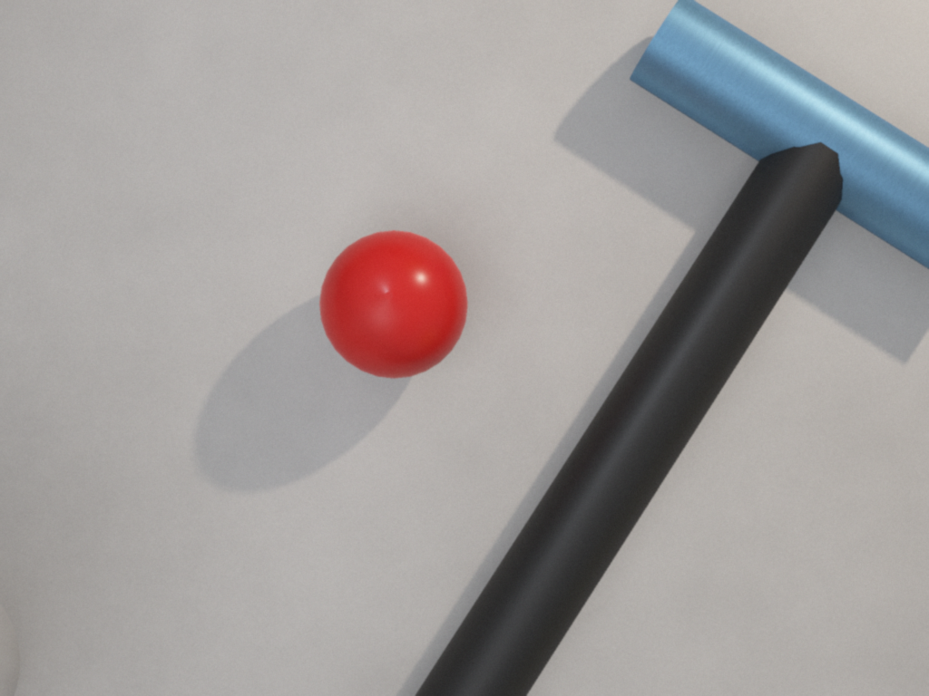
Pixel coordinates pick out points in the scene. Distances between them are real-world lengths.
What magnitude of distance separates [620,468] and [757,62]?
11.4 cm

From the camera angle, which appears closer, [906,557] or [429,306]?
[429,306]

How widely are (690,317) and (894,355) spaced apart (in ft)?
0.22

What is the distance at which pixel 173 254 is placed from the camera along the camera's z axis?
0.32m

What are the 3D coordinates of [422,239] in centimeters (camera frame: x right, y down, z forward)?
(-1.1, -2.8, 28.7)

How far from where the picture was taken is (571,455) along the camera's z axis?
0.973ft

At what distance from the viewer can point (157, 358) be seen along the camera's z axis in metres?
0.31

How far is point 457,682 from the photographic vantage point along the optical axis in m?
0.28

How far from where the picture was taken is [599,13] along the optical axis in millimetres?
321

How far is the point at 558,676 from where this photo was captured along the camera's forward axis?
30.7 cm

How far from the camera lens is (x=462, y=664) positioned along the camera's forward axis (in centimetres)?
28.4

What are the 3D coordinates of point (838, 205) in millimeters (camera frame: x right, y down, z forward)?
(102, -39, 301)

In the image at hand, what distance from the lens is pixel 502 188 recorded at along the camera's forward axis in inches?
12.47

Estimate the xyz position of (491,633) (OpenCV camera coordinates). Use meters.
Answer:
(0.007, 0.074, 0.284)

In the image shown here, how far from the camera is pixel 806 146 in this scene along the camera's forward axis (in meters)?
0.29

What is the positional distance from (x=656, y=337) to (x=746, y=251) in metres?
0.03

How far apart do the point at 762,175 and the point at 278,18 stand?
0.14 m

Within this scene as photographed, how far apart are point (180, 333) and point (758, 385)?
0.17 meters
